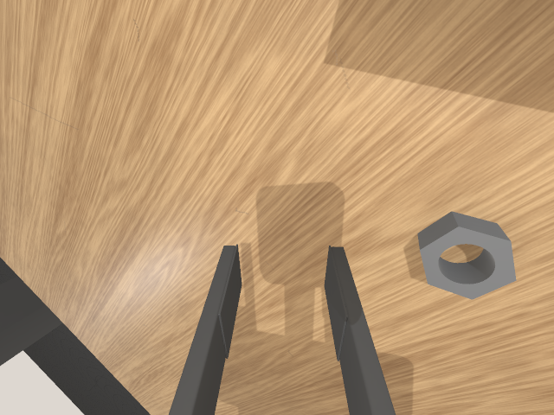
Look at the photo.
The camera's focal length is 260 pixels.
estimated depth of the spot at pixel x=110, y=142 - 16 cm
distance from camera to the nut located at x=472, y=271 - 10 cm
viewer distance to the spot at pixel x=227, y=388 - 21 cm
estimated 3D distance, the spot at pixel x=110, y=142 to the nut located at x=472, y=271 - 20 cm
the spot at pixel x=312, y=325 distance from viewpoint - 15 cm
farther from viewpoint the spot at pixel x=280, y=115 vs the spot at pixel x=48, y=327 - the spot at pixel x=48, y=327
viewer distance to the spot at pixel x=207, y=158 - 13 cm
range to the spot at pixel x=177, y=353 - 22 cm
